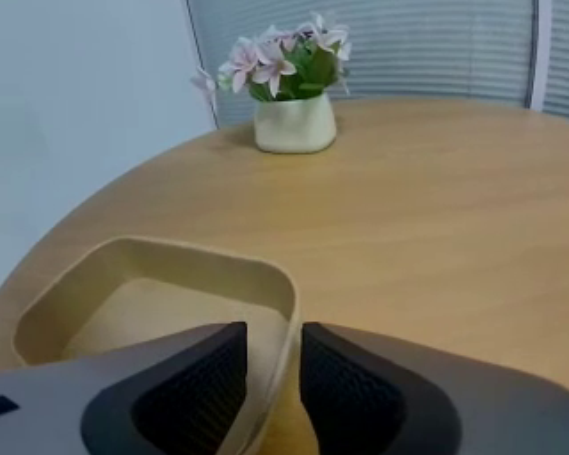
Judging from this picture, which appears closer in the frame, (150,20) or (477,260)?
(477,260)

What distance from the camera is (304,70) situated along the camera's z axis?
0.32m

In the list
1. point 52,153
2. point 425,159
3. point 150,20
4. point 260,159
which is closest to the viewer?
point 425,159

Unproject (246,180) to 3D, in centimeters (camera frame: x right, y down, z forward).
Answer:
(-4.8, -5.9, 33.0)

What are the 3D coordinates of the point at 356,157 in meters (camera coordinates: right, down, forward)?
(0.096, -0.091, 0.339)

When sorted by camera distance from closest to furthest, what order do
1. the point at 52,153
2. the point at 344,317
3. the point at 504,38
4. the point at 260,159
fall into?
the point at 344,317, the point at 260,159, the point at 504,38, the point at 52,153

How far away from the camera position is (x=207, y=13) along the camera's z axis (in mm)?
734

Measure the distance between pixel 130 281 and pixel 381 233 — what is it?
0.630 ft

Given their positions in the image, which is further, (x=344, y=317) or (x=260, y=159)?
(x=260, y=159)

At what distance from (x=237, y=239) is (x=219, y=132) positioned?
387 millimetres

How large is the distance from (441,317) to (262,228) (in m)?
0.16

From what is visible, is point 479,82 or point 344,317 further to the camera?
point 479,82

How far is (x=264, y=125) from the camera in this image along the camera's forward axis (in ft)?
1.24

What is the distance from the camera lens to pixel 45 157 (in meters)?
0.69

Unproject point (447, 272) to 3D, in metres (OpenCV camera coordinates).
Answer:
(0.113, 0.034, 0.172)

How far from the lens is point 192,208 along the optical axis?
0.29 meters

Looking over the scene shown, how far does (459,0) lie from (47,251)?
91.0cm

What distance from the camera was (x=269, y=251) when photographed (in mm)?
218

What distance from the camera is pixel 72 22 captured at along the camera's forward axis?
0.59 m

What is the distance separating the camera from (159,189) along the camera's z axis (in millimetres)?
350

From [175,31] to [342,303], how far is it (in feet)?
3.58

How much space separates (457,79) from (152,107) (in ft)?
3.43

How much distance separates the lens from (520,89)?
0.48 m
